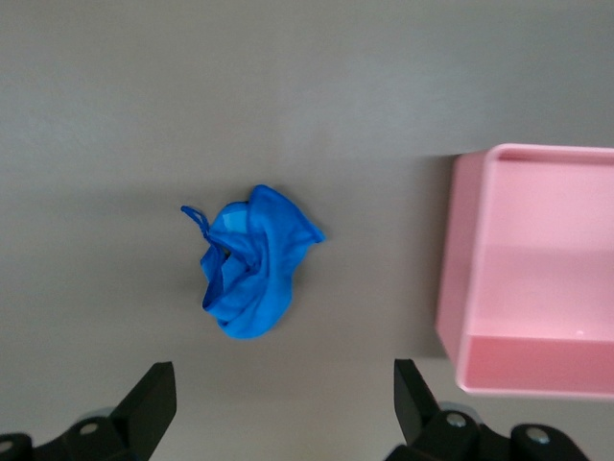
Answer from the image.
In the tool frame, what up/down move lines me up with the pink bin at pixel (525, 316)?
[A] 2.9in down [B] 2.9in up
[A] 2.9in down
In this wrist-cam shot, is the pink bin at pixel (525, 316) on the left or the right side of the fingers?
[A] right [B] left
[A] right
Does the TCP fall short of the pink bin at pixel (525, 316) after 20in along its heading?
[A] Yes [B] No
[B] No
